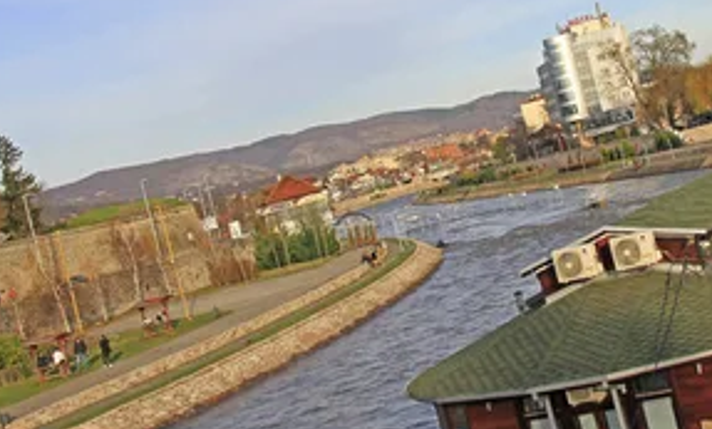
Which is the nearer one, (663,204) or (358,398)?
(663,204)

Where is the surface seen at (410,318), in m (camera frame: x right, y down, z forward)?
(2.60, 4.92, 57.27)

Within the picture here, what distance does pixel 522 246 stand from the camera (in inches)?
3063

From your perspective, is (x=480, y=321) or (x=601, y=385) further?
(x=480, y=321)

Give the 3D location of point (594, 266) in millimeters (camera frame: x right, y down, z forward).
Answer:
(4652, 1026, 23326)

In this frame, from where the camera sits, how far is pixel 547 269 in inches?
954

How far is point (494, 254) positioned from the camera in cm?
7758

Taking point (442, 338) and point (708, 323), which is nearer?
point (708, 323)

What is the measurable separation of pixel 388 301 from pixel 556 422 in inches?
1805

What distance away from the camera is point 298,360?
52.4m

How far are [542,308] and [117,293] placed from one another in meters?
61.0

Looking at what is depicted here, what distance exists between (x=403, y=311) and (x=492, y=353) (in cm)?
3952

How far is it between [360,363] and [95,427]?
10.6 meters

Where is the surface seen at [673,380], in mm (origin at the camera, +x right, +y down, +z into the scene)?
(5103, 2685, 19108)

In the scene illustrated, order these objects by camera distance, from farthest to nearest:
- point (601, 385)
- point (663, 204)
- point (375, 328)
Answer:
point (375, 328) → point (663, 204) → point (601, 385)

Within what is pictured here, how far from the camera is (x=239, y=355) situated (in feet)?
165

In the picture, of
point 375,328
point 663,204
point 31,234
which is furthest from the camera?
point 31,234

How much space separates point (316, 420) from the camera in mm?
38825

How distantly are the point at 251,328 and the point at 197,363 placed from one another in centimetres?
654

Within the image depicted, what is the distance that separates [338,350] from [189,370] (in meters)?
6.99

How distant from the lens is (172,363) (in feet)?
168

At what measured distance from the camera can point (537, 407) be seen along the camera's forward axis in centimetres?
1993

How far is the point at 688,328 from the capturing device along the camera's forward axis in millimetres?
19749
